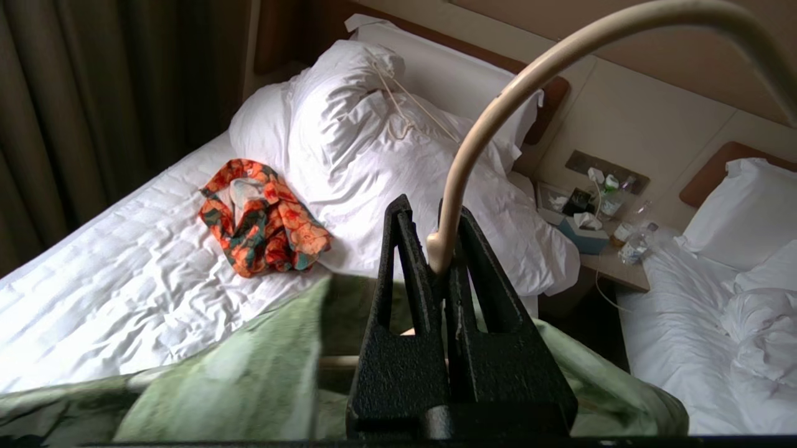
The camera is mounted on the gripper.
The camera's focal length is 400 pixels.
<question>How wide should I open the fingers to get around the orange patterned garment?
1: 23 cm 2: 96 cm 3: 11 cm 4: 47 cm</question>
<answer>1</answer>
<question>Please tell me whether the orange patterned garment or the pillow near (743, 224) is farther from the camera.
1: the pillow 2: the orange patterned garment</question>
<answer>1</answer>
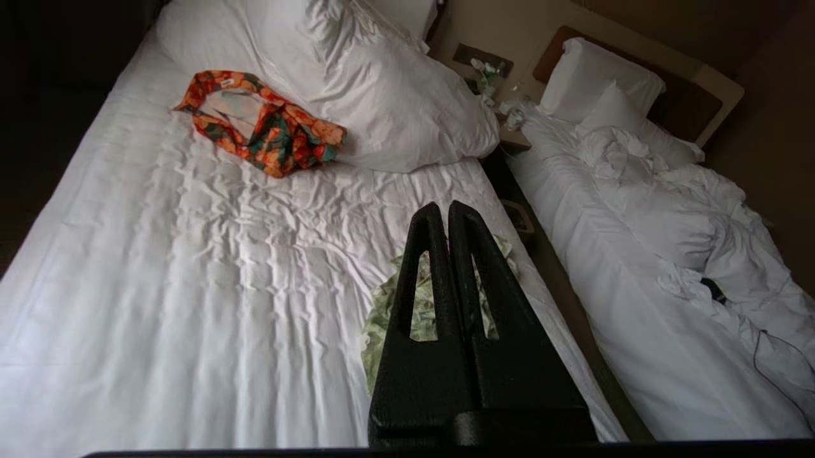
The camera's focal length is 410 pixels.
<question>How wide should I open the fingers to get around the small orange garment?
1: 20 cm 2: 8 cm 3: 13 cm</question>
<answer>1</answer>
